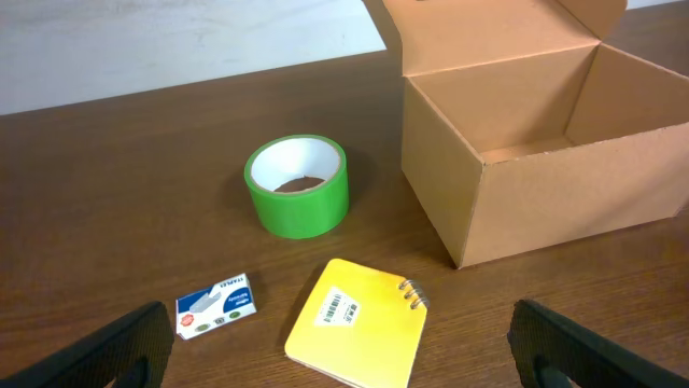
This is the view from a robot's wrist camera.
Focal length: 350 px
The z-distance from the camera to the surface at x=116, y=212 is 35.1 centimetres.
From the camera's viewpoint, the closer of the surface at x=152, y=338 and the surface at x=206, y=303 is the surface at x=152, y=338.
The camera sees the surface at x=311, y=172 at a depth of 35.8 centimetres.
Weighing the surface at x=436, y=312 against the surface at x=140, y=98 for camera distance, the nearer is the surface at x=436, y=312.
